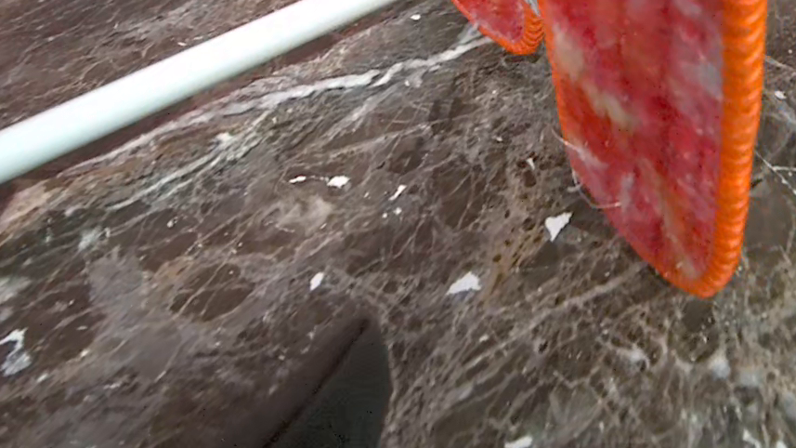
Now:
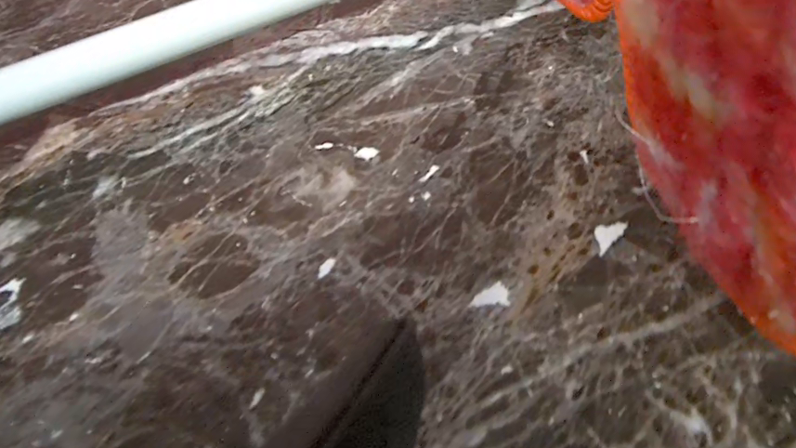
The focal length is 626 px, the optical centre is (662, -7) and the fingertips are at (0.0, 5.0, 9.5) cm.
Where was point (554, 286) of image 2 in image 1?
[516, 269]
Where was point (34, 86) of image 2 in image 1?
out of view
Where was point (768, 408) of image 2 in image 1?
[690, 335]
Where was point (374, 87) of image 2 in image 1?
[337, 124]
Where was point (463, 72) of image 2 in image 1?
[416, 102]
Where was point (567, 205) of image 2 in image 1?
[520, 204]
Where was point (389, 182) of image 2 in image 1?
[363, 203]
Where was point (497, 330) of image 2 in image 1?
[472, 310]
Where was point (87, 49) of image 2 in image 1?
[48, 120]
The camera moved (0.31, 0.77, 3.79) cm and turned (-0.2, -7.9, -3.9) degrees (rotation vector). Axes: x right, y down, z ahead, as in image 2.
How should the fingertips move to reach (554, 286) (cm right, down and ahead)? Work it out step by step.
In image 1: (516, 269)
Lens distortion: small
With the camera's turn undone = (516, 269) rotated by (0.2, 7.9, 3.9) degrees = (587, 252)
Disparity in y = 252 - 286 = -34 px
Pixels from centre = 252 - (-7) = 259 px
Depth = (focal length * move down - pixels from centre * move ahead) / disparity = (626 * 0.77 - 259 * 3.79) / (-34) = (482.02 - 981.61) / (-34) = -499.59 / (-34) = 14.7 cm
Right of the camera ≈ -2.5 cm
Down from the camera ≈ 6.4 cm
Offset = (right, down, depth) - fingertips = (-2.5, 6.4, 14.7) - (0.0, 5.0, 9.5) = (-2.5, 1.4, 5.2) cm
Between the fingers? no
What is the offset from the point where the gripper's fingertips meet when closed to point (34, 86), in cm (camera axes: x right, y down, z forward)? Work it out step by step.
In image 1: out of view, so can't triangulate
Depth ≈ 16.3 cm
Right of the camera = (x - centre x) * depth / focal length = (34 - 662) * 16.3 / 626 = -16.4 cm
Down from the camera = (y - centre y) * depth / focal length = (86 - (-7)) * 16.3 / 626 = 2.4 cm
Offset = (right, down, depth) - fingertips = (-16.4, 2.4, 16.3) - (0.0, 5.0, 9.5) = (-16.4, -2.6, 6.8) cm
Between the fingers? no
